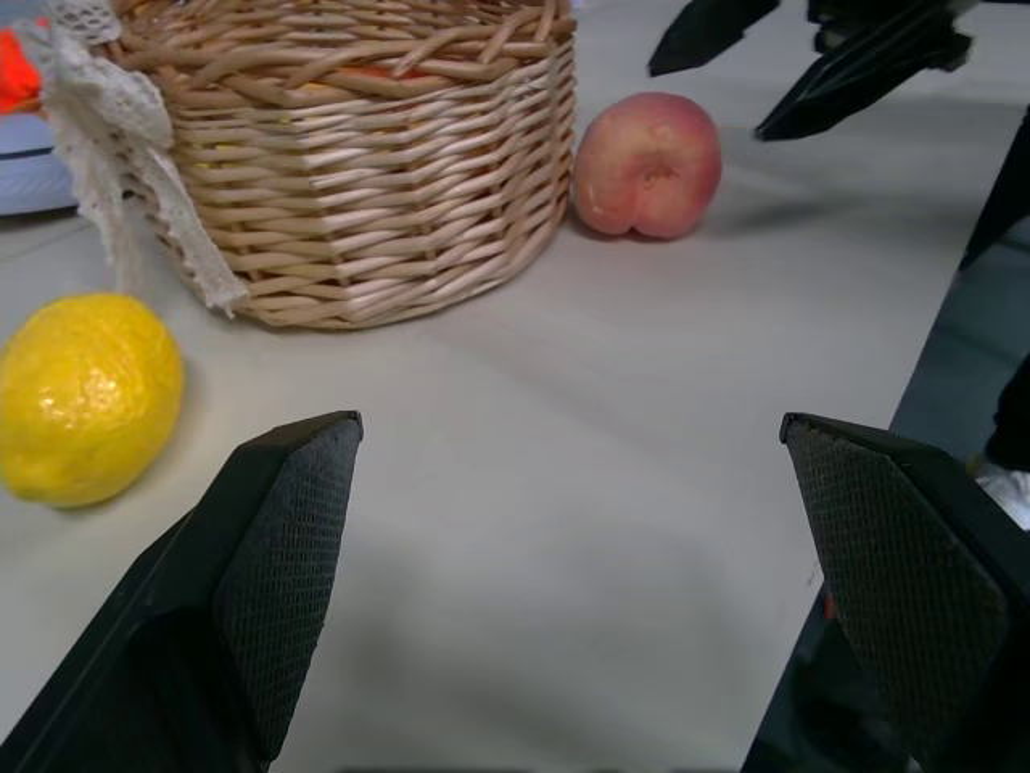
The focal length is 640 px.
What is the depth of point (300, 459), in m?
0.078
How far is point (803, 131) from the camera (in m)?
0.240
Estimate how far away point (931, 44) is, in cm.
22.1
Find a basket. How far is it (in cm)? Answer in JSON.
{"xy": [374, 148], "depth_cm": 20.8}
